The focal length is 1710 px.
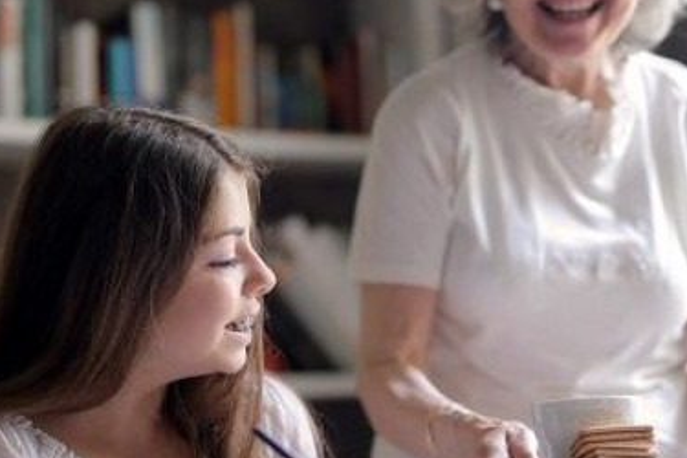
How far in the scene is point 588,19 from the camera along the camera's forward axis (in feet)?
6.19

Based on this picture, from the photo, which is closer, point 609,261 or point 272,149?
point 609,261

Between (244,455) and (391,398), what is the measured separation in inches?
14.5

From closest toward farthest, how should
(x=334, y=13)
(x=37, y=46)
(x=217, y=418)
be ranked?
(x=217, y=418) → (x=37, y=46) → (x=334, y=13)

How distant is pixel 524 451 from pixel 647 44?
2.36 feet

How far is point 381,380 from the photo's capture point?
1824 millimetres

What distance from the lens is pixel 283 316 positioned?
315 centimetres

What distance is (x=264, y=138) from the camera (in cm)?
306

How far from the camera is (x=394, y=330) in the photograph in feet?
6.09

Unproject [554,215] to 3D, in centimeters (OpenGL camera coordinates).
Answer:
(23, 2, -192)

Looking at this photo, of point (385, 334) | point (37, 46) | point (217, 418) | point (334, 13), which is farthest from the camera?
point (334, 13)

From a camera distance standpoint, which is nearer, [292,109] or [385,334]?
[385,334]

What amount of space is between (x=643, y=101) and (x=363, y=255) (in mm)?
372

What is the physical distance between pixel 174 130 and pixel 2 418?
0.92 feet

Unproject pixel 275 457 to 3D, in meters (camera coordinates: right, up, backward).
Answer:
(-0.06, -0.20, -1.51)

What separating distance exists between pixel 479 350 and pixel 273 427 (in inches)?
16.3

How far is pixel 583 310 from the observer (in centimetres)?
187

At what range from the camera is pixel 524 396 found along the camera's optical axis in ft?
6.13

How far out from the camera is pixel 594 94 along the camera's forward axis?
198 centimetres

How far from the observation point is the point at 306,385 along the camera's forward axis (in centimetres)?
305

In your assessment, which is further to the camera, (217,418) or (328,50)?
(328,50)

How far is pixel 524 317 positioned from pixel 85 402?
652 mm

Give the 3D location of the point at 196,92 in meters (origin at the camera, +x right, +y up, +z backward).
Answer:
(-0.27, 0.25, -3.11)
